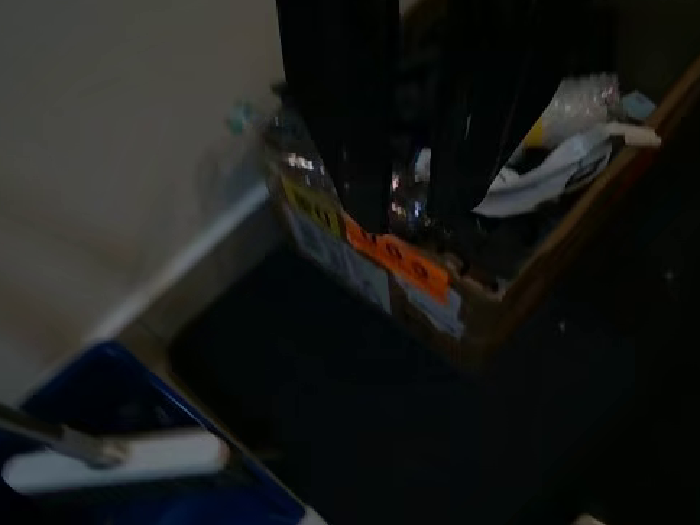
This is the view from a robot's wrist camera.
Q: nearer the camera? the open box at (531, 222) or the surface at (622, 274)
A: open box at (531, 222)
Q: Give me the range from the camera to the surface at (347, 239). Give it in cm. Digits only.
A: 42.1
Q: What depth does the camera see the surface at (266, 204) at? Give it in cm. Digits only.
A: 49.7
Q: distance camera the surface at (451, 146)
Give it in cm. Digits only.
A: 8.0
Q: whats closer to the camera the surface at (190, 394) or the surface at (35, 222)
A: surface at (35, 222)
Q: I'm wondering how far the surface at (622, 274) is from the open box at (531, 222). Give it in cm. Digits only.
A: 16.5
